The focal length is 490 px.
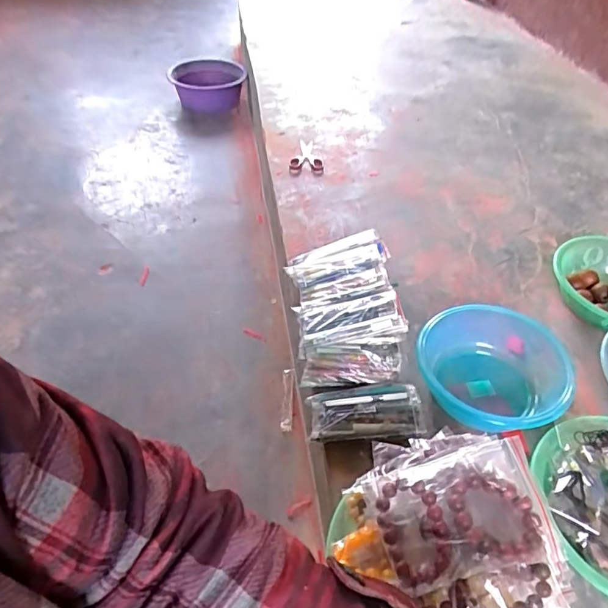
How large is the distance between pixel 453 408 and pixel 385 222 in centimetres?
49.8

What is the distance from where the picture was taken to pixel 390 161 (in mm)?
1230

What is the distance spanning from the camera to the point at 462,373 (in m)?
0.812

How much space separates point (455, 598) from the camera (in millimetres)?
432

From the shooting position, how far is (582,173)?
1.236m

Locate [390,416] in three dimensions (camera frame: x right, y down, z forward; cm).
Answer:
(12.6, 16.3, 70.1)

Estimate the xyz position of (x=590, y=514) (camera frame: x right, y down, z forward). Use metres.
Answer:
(0.341, 0.250, 0.568)

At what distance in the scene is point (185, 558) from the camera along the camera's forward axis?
0.860 ft

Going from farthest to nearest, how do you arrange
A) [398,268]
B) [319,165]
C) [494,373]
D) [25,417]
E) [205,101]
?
[205,101] → [319,165] → [398,268] → [494,373] → [25,417]

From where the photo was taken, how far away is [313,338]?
0.737 m

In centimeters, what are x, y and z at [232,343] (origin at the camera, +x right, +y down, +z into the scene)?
(-15.7, 8.8, 108.2)

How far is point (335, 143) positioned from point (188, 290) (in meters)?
0.553

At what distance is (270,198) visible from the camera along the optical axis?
1.260 m

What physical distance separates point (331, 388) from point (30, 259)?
978 millimetres

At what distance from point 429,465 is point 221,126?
1614 mm

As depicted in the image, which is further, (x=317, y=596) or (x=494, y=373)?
(x=494, y=373)

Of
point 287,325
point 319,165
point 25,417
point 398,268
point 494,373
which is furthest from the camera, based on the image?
point 319,165

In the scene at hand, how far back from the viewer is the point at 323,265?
32.55 inches

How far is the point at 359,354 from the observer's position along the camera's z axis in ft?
2.465

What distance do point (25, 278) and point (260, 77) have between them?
0.890 meters

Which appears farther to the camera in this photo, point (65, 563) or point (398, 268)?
point (398, 268)

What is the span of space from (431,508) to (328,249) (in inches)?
20.81

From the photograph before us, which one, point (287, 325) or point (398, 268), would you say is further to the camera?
point (287, 325)
